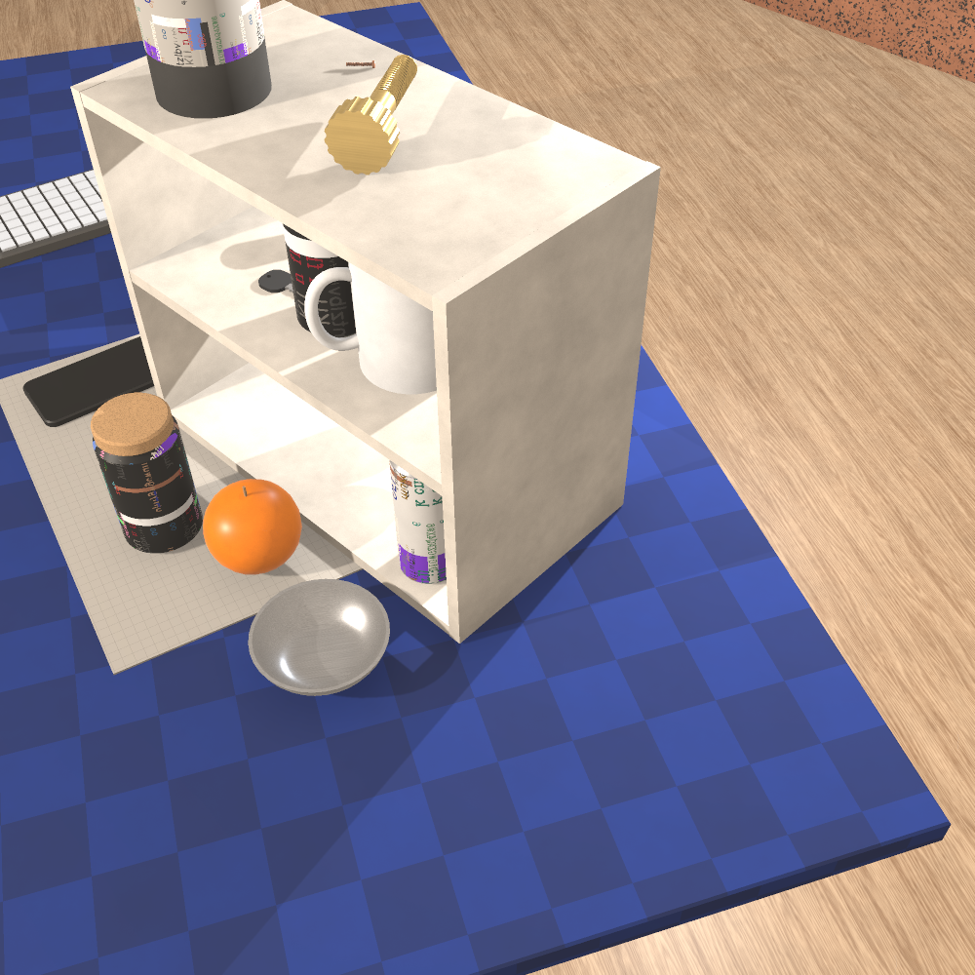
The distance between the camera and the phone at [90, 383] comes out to 45.8 inches.
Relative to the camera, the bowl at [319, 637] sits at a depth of 37.4 inches.
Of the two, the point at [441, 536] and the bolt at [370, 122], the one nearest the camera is the bolt at [370, 122].
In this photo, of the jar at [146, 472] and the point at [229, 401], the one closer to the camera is the jar at [146, 472].
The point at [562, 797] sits 33.5 inches from the camera.
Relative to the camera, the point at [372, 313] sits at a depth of 33.4 inches.
